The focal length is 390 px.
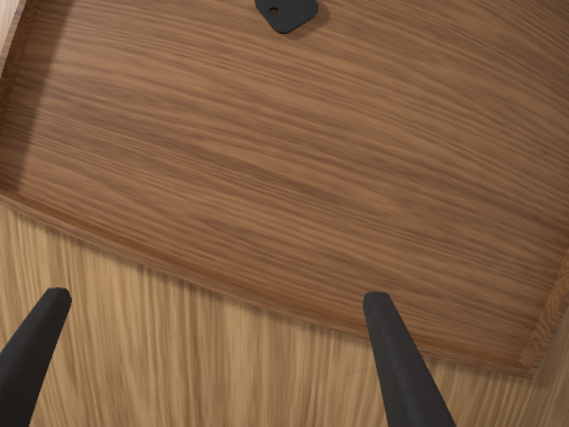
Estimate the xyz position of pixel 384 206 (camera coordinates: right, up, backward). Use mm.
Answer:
(42, 3, -161)

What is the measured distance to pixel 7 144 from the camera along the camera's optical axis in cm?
15.6

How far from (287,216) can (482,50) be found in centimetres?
11.7

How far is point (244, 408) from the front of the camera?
17.8 centimetres

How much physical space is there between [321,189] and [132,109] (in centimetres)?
8.8

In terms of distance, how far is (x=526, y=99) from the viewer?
15.5 cm

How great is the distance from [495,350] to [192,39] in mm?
207

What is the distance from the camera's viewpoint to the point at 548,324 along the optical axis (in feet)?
0.53

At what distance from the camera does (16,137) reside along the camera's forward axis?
0.15 metres

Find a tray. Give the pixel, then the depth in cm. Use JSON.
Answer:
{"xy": [337, 118], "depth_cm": 15.6}

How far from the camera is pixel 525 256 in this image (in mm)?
165

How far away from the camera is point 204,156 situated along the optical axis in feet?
0.52

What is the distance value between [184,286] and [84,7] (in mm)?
141

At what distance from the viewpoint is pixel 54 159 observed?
157 millimetres

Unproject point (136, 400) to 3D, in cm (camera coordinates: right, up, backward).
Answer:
(-7.5, -9.9, -17.8)
